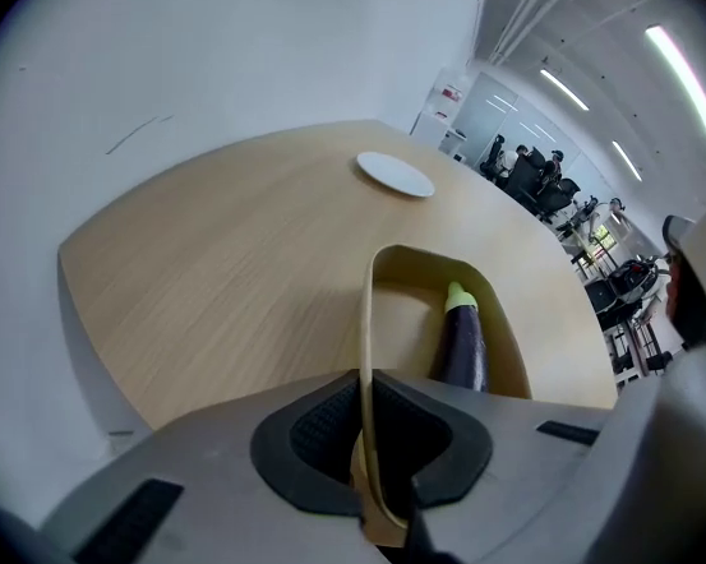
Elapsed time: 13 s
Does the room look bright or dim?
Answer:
Bright, with ceiling lights on
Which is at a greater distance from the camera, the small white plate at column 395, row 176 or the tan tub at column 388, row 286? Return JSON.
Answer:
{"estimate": "small white plate"}
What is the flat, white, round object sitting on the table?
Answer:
It is a white plate.
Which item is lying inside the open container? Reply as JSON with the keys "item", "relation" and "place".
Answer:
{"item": "eggplant", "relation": "in", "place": "tan container"}
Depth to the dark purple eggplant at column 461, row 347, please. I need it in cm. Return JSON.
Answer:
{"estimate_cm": 13.4}
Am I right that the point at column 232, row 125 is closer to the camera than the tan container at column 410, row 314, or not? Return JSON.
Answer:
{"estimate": false}
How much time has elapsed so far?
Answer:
13 s
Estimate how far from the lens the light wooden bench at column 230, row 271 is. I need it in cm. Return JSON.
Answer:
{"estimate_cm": 13.7}
